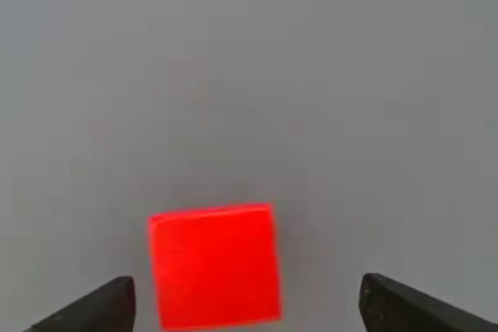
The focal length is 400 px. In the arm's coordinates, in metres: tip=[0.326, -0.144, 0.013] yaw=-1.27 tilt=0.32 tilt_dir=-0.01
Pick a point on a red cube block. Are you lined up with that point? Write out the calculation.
Red cube block: at (214, 267)
Going straight down, the gripper lands at: (248, 294)
Offset right in the image: about -0.010 m
Offset up in the image: about 0.008 m
Image right, in the arm's axes = (cos(yaw), sin(yaw)) = (cos(-1.27), sin(-1.27)) = (0.296, -0.955)
Image up, in the arm's axes = (-sin(yaw), cos(yaw)) = (0.955, 0.296)
Move = offset right * image right + offset up * image up = -0.010 * (0.296, -0.955) + 0.008 * (0.955, 0.296) = (0.005, 0.012) m
Target = tip + move = (0.326, -0.144) + (0.005, 0.012) = (0.331, -0.132) m
Length of the move = sqrt(0.005^2 + 0.012^2) = 0.013 m
Lined up (within 0.02 m)? 0.013 < 0.02, so yes
